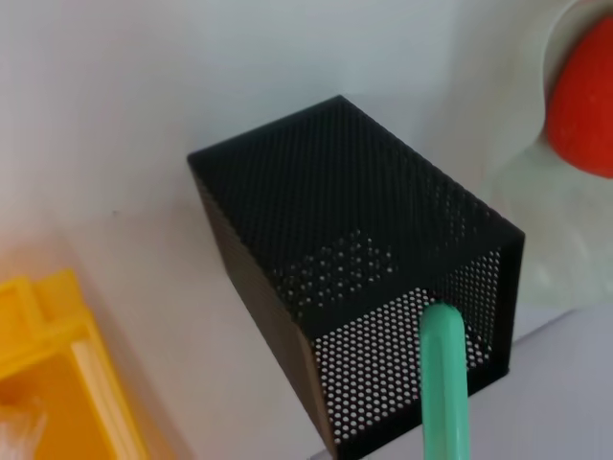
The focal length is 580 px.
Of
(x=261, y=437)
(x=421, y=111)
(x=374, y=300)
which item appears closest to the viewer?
(x=374, y=300)

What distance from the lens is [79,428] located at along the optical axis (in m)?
0.26

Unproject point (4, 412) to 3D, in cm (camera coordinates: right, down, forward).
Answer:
(-11.9, 7.0, 22.6)

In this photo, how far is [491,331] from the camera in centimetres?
20.3

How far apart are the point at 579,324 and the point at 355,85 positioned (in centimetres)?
29.8

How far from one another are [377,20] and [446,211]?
0.09 meters

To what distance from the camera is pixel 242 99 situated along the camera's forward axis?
8.82 inches

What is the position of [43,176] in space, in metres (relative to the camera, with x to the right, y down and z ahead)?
(-0.095, -0.019, 0.207)

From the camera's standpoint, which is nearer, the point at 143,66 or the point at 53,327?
the point at 53,327

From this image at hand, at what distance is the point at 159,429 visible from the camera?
308mm

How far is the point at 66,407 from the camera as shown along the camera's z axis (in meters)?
0.25

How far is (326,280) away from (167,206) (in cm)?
9.7

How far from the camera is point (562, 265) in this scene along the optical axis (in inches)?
14.08

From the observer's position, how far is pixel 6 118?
19.1 centimetres

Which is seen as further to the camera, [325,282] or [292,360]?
[292,360]

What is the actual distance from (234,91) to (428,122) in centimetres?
9.9

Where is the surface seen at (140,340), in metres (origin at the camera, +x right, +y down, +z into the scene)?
(-0.079, 0.050, 0.268)

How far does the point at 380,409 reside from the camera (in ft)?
0.68

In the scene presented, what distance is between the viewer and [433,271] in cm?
16.2

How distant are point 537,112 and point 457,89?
2.24 inches

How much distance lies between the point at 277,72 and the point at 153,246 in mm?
88

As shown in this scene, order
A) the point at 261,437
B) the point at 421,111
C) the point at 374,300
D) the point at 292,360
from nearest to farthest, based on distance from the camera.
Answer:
1. the point at 374,300
2. the point at 292,360
3. the point at 421,111
4. the point at 261,437
